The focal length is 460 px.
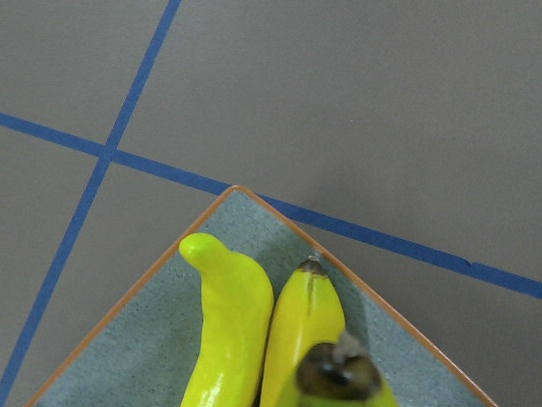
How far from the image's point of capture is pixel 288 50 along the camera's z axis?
350mm

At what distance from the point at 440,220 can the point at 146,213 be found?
8.14 inches

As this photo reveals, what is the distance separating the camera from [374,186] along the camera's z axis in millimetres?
316

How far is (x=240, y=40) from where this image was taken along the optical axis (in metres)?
0.36

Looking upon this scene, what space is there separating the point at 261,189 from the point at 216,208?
0.07 meters

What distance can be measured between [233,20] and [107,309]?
23.7 cm

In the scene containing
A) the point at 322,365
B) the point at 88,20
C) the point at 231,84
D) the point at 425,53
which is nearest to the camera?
the point at 322,365

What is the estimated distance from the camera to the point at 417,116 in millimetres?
321

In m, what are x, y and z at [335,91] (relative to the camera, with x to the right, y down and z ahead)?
(0.047, -0.082, 0.336)

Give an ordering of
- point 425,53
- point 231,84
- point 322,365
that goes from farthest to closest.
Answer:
point 231,84
point 425,53
point 322,365

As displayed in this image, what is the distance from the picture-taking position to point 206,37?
0.37 meters

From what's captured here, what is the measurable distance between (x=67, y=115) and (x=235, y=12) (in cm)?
15.7

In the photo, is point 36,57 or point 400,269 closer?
point 400,269

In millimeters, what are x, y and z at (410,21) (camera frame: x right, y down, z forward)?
(102, -134, 336)

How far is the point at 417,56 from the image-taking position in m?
0.33

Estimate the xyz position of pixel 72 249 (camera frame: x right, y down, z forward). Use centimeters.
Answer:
(-14.7, 3.4, 35.0)

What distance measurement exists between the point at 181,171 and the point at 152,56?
101mm

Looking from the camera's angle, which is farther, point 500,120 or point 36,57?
point 36,57

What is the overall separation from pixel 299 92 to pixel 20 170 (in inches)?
8.96

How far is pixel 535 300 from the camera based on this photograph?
28.2 centimetres

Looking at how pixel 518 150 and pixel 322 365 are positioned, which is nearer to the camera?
pixel 322 365

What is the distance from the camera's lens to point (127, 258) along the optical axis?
0.34m

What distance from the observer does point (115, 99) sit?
14.58 inches
